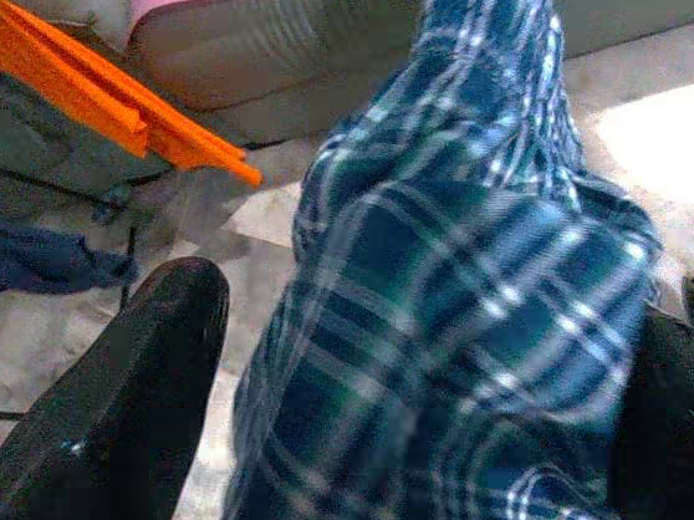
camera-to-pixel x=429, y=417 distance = 3 inches
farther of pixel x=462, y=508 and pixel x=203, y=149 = Pixel x=203, y=149
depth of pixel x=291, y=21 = 32 inches
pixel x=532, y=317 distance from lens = 3 inches
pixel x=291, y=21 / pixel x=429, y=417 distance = 34 inches
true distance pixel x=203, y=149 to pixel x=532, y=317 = 35 inches
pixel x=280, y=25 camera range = 33 inches
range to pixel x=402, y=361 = 3 inches
